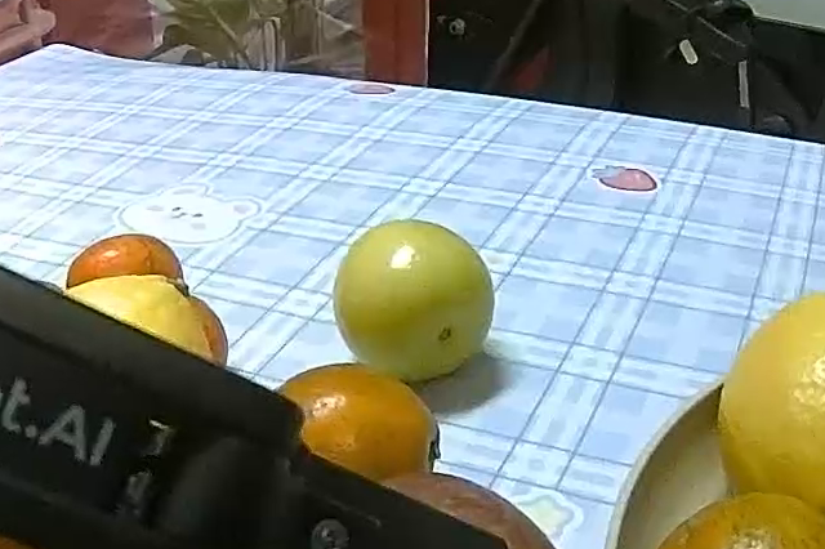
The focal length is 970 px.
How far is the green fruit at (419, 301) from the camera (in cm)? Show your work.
Physical size ≈ 4.4 cm
Edges: (337, 274), (490, 325)
Apparent size = √((490 - 337)² + (325 - 274)²) = 161 px
Depth = focal length × physical size / apparent size = 970 × 4.4 / 161 = 26.5 cm
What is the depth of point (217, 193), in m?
0.404
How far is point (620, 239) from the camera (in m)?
0.347
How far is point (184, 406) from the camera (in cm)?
7.4
